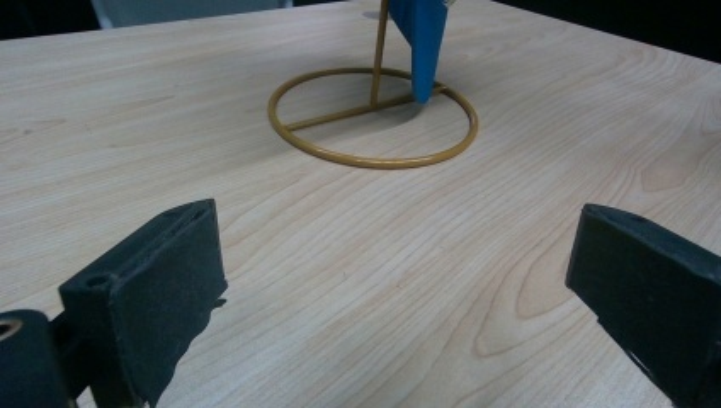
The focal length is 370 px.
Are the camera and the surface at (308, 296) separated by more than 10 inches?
no
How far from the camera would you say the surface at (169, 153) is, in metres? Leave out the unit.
0.227
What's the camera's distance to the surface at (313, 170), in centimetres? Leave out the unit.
22.3
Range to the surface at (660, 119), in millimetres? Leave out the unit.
313
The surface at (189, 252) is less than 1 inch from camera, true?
no
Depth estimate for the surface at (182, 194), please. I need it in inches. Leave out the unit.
7.8
